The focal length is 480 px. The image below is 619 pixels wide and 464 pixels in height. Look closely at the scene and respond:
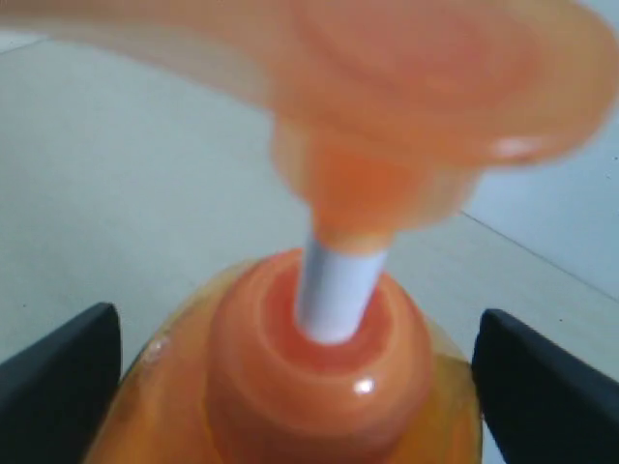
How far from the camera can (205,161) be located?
19.28 inches

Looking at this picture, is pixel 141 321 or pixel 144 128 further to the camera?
pixel 144 128

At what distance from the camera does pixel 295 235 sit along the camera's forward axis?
42.1 centimetres

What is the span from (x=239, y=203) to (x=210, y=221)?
3.5 cm

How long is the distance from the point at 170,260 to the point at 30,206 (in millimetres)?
145

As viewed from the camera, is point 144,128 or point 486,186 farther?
point 144,128

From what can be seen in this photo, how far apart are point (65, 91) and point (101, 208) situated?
8.69 inches

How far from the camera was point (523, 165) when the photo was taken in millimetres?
388

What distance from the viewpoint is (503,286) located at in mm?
392

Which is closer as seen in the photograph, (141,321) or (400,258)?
(141,321)

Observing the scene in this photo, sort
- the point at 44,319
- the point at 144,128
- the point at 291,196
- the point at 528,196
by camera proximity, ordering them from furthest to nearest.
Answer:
the point at 144,128 > the point at 291,196 > the point at 528,196 > the point at 44,319

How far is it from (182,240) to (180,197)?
55 mm

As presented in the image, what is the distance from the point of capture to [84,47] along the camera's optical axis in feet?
2.138

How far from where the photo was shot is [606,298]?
39.0 cm

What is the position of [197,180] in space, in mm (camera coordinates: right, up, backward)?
(-109, 30, -468)

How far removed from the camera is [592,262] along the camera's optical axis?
391mm

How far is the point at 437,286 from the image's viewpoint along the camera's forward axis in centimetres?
38.8

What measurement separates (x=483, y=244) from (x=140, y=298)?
11.50 inches

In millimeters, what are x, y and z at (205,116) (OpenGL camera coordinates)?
(-118, 109, -549)

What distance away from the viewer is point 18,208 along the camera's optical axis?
425 mm

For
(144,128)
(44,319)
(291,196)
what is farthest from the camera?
(144,128)

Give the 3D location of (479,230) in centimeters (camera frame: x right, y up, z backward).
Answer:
(15.7, -1.8, -43.9)

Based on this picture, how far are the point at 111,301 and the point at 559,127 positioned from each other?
35.2 cm
